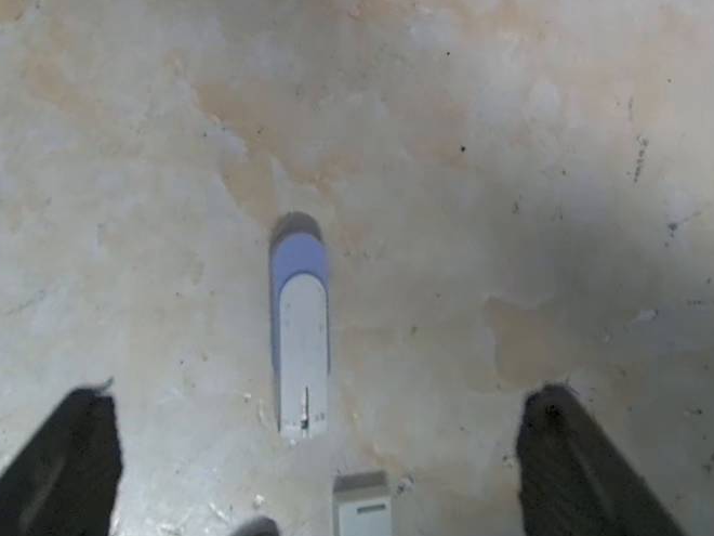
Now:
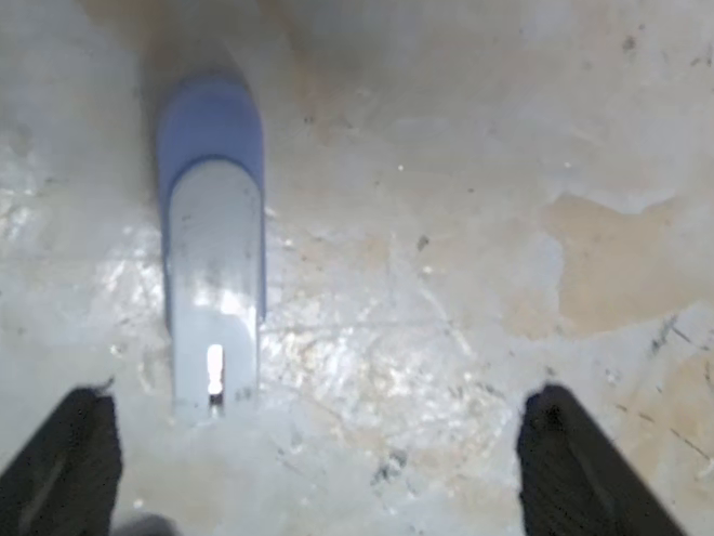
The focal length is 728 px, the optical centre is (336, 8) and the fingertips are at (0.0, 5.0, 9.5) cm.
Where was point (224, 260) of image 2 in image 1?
[307, 334]
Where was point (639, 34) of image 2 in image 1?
[520, 201]
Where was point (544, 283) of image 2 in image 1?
[486, 355]
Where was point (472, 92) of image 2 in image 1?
[434, 237]
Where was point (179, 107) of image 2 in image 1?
[282, 246]
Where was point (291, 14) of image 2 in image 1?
[336, 196]
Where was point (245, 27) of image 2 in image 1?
[313, 204]
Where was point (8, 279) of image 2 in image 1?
[188, 354]
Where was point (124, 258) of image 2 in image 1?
[251, 341]
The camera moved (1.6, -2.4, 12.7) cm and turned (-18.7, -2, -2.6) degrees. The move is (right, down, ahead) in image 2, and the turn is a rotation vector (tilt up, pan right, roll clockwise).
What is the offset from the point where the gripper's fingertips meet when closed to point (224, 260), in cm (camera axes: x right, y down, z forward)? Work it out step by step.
In image 1: (307, 334)
Lens distortion: small, but non-square pixels can throw off triangulation
Depth by eye ≈ 12.6 cm
Right of the camera ≈ -1.9 cm
Down from the camera ≈ 4.1 cm
Offset = (right, down, depth) − fingertips = (-1.9, 4.1, 12.6) − (0.0, 5.0, 9.5) = (-1.9, -0.9, 3.1) cm
Is that point where the fingertips would close? no
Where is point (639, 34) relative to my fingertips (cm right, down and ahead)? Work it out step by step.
In image 1: (520, 201)
Lens distortion: small
With the camera's turn undone = (520, 201) rotated by (18.7, 2, 2.6) degrees = (537, -32)
Disparity in x = 537 − 639 = -102 px
Pixels from centre = 537 − 336 = 201 px
Depth = (focal length × move right − pixels from centre × move ahead) ÷ disparity = (728 × 1.6 − 201 × 12.7) ÷ (-102) = (1164.8 − 2552.7) ÷ (-102) = -1387.9 ÷ (-102) = 13.6 cm
Right of the camera = (x − centre x) × depth ÷ focal length = (639 − 336) × 13.6 ÷ 728 = 5.7 cm
Down from the camera = (y − centre y) × depth ÷ focal length = (34 − 8) × 13.6 ÷ 728 = 0.5 cm
Offset = (right, down, depth) − fingertips = (5.7, 0.5, 13.6) − (0.0, 5.0, 9.5) = (5.7, -4.5, 4.1) cm
Is that point where the fingertips would close? no
